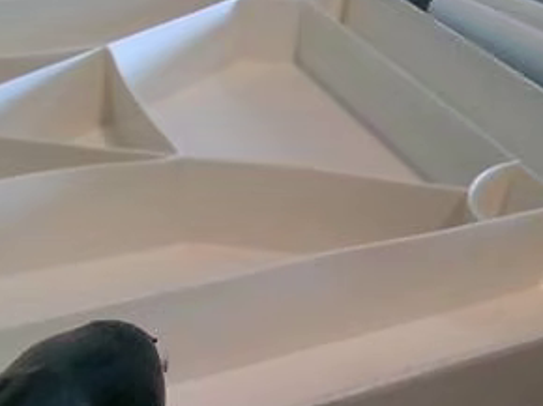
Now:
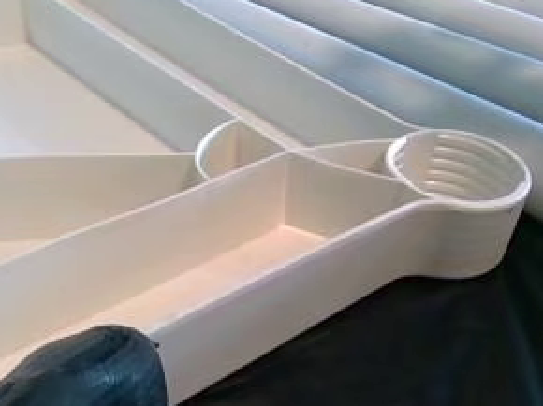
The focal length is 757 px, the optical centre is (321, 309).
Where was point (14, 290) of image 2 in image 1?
[261, 303]
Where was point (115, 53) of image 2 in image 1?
[389, 77]
